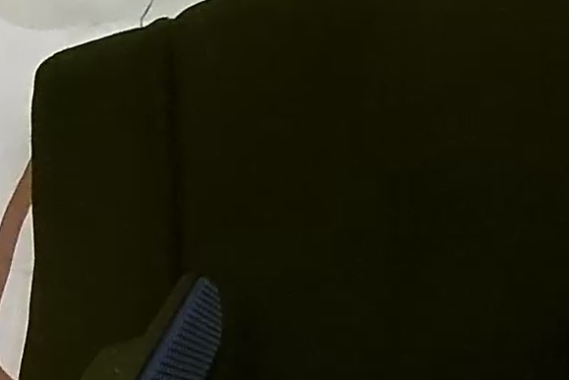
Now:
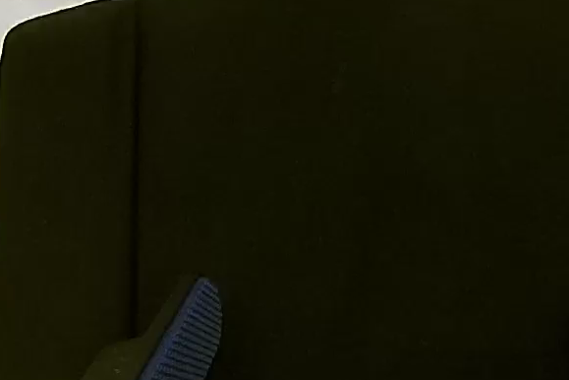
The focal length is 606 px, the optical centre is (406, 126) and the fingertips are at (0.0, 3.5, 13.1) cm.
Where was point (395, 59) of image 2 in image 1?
[419, 80]
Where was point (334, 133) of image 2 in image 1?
[364, 156]
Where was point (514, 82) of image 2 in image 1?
[536, 96]
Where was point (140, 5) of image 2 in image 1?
[167, 34]
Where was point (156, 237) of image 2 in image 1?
[198, 262]
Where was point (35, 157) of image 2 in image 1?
[73, 184]
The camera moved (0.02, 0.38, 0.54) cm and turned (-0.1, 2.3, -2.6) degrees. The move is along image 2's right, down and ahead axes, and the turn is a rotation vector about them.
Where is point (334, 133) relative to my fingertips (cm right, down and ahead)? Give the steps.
In image 1: (364, 156)
Lens distortion: too large to triangulate
Depth ≈ 14.4 cm
Right of the camera = (x − centre x) × depth / focal length = (334 − 406) × 14.4 / 606 = -1.7 cm
Down from the camera = (y − centre y) × depth / focal length = (133 − 126) × 14.4 / 606 = 0.2 cm
From the fingertips = (right, down, depth) − fingertips = (-1.7, 0.2, 14.4) − (0.0, 3.5, 13.1) = (-1.7, -3.3, 1.3) cm
Is that point where the fingertips would close? no
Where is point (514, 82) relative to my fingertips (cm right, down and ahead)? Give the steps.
In image 1: (536, 96)
Lens distortion: too large to triangulate
Depth ≈ 15.7 cm
Right of the camera = (x − centre x) × depth / focal length = (514 − 406) × 15.7 / 606 = 2.8 cm
Down from the camera = (y − centre y) × depth / focal length = (82 − 126) × 15.7 / 606 = -1.1 cm
From the fingertips = (right, down, depth) − fingertips = (2.8, -1.1, 15.7) − (0.0, 3.5, 13.1) = (2.8, -4.6, 2.6) cm
Is that point where the fingertips would close? no
